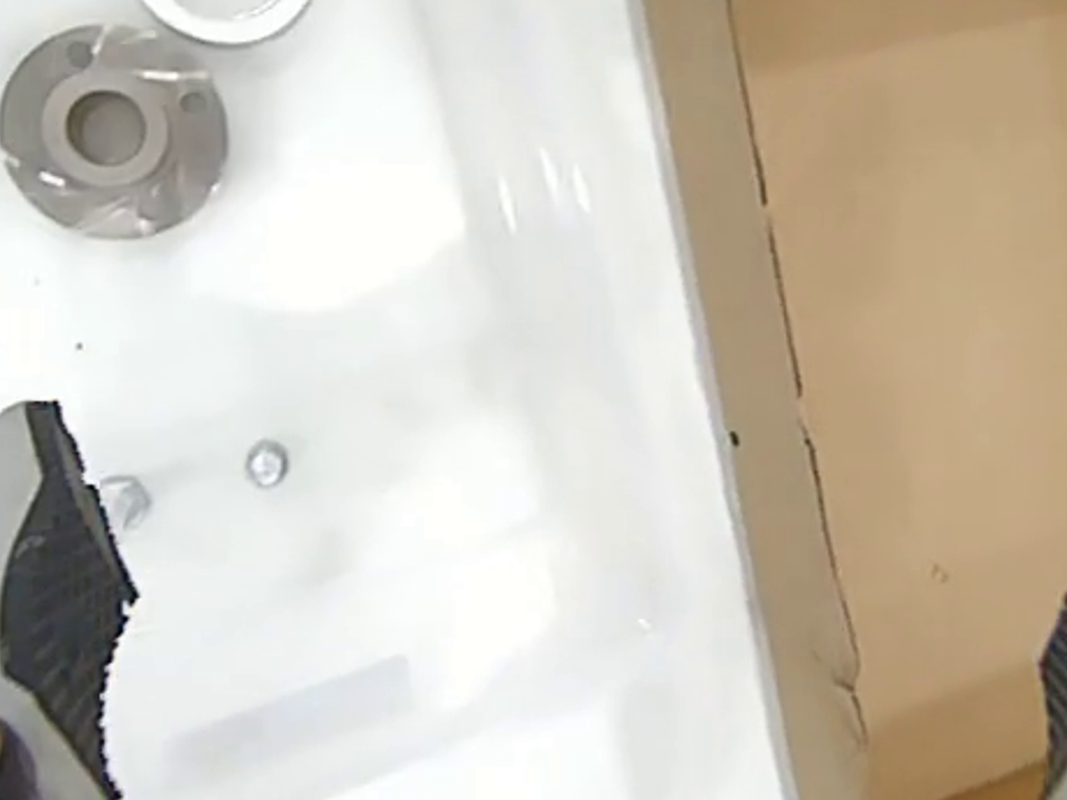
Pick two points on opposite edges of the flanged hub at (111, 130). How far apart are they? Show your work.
Real span ~ 5.5 cm
Opposite edges: (111, 26), (111, 240)
Span in the image = 240 - 26 = 214 px
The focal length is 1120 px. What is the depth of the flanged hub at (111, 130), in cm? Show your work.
Depth = focal length * real span / span in the image = 1120 * 5.5 / 214 = 28.8 cm
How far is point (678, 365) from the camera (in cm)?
35.6
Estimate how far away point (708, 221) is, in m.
0.328
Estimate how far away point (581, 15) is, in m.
0.333
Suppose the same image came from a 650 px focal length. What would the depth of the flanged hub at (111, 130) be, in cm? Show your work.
Depth = focal length * real span / span in the image = 650 * 5.5 / 214 = 16.7 cm
